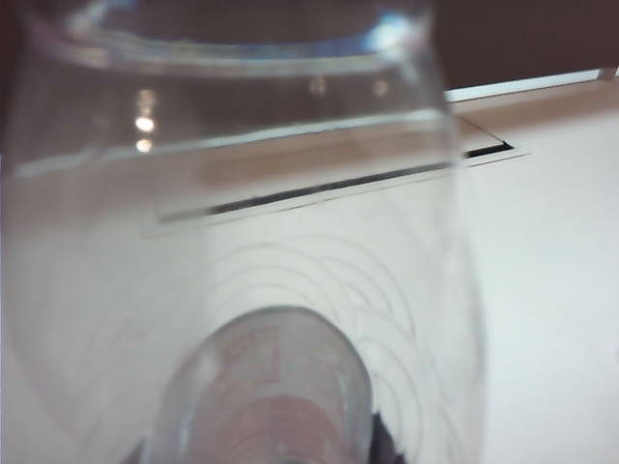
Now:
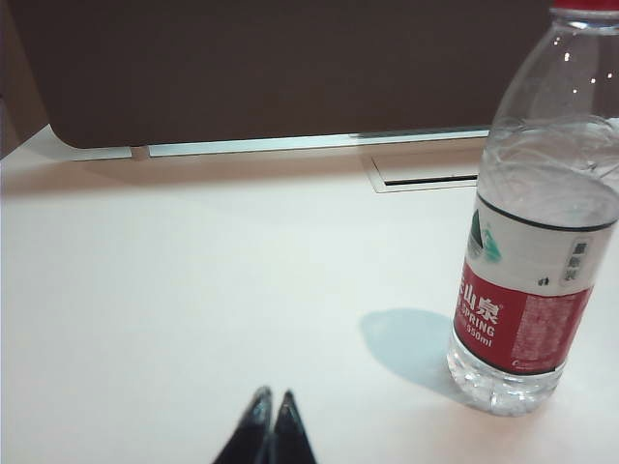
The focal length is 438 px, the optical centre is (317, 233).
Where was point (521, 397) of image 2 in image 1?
out of view
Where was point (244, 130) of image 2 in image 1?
out of view
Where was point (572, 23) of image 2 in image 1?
out of view
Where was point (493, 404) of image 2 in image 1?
out of view
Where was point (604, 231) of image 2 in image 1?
out of view
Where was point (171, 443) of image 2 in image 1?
out of view
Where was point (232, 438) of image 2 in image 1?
out of view
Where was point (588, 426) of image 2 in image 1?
out of view
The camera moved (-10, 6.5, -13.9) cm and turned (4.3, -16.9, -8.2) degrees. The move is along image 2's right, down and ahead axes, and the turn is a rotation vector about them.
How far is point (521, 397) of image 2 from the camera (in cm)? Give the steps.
Match in image 1: out of view, so can't triangulate
Estimated depth ≈ 24.5 cm
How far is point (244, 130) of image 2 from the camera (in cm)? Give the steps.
Match in image 1: out of view, so can't triangulate
Estimated depth ≈ 60.4 cm
